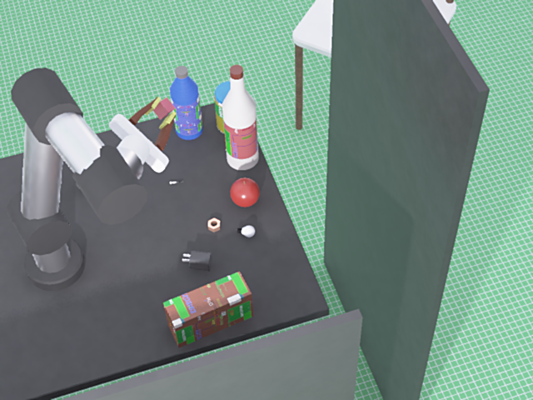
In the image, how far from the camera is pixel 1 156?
3558 millimetres

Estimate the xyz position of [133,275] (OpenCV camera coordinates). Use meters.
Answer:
(-0.293, 0.167, 2.156)

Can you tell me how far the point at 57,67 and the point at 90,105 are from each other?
254 mm

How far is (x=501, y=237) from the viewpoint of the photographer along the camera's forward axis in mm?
3288

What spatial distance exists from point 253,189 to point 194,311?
361 mm

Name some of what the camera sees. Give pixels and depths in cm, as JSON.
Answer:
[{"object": "box", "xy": [209, 309], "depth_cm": 199.0}]

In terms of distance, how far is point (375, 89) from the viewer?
86.58 inches

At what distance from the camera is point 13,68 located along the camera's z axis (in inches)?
150.48

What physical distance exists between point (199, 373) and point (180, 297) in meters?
0.23

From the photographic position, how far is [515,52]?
3803mm

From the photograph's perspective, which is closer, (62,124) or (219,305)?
(62,124)

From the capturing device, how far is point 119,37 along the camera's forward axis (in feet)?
12.83

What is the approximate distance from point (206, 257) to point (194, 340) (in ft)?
0.63

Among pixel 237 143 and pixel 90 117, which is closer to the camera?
pixel 237 143

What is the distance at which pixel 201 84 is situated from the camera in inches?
147.42

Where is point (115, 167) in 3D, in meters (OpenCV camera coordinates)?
(-0.269, -0.057, 1.739)

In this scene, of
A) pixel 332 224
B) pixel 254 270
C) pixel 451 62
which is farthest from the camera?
pixel 332 224

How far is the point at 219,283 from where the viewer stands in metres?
2.03
